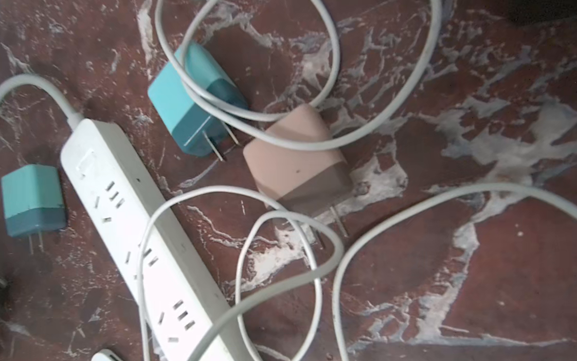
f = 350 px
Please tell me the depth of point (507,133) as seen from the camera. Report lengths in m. Around 0.168 m.
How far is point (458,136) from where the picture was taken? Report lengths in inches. 6.8 in.
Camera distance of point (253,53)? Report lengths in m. About 0.207 m.
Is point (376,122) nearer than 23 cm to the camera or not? Yep.
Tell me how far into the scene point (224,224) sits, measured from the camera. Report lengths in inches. I'd estimate 8.1 in.
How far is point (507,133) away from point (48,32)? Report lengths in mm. 313 mm
